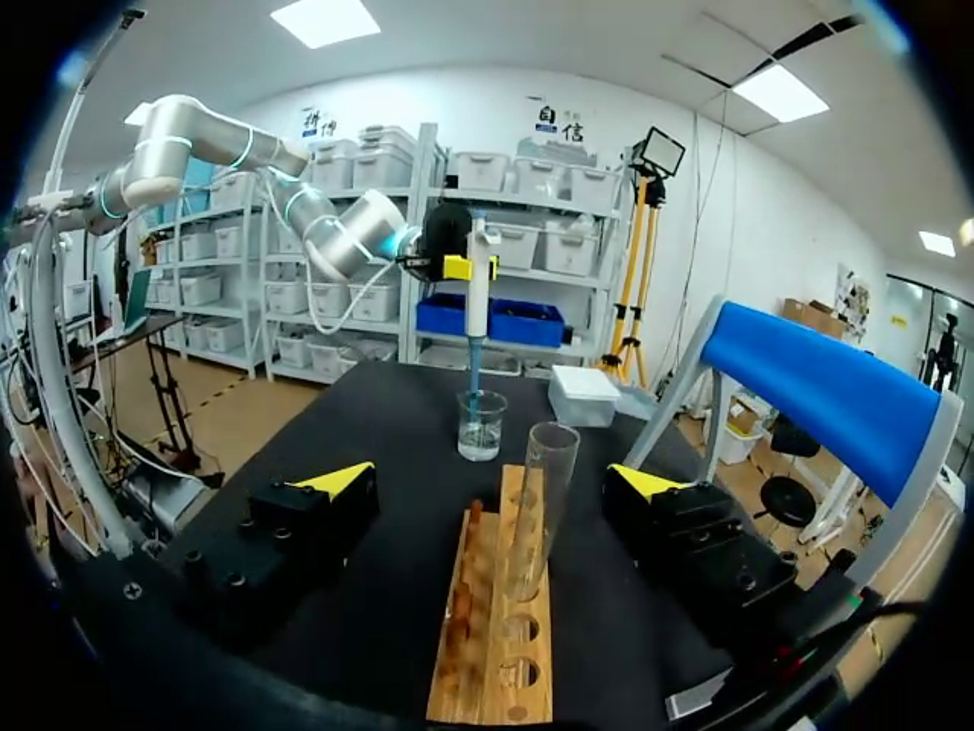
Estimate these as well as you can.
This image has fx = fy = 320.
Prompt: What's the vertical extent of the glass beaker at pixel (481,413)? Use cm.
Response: About 8.1 centimeters.

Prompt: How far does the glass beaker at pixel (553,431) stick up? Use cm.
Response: About 20.6 centimeters.

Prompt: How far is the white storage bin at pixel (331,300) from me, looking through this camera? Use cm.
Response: About 187.8 centimeters.

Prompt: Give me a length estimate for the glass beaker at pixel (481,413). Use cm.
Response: About 9.6 centimeters.

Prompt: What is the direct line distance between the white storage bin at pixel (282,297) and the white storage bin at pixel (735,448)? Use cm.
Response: About 318.8 centimeters.

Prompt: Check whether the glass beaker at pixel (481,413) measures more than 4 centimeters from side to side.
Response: Yes.

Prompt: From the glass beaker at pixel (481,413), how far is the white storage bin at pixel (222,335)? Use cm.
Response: About 288.1 centimeters.

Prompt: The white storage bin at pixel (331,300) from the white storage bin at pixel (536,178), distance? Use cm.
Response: About 147.1 centimeters.

